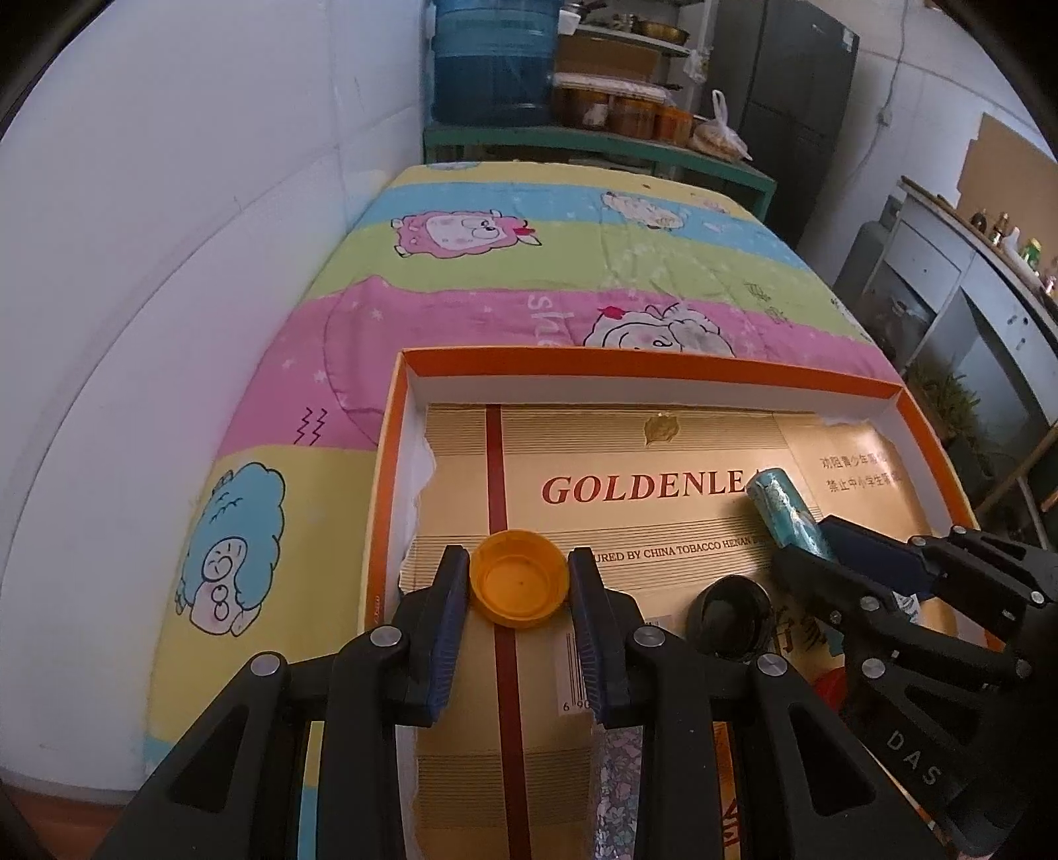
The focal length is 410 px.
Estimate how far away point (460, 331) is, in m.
0.213
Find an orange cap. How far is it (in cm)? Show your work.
Pixel: (520, 587)
Edge pixels: (519, 529), (519, 630)
Apparent span = 630 - 529 = 101 px
True span ≈ 3.1 cm
Distance = focal length · true span / apparent span = 410 · 3.1 / 101 = 12.6 cm
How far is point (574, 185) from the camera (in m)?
0.405
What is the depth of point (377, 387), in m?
0.183
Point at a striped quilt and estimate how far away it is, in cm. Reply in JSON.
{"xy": [529, 272], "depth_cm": 25.9}
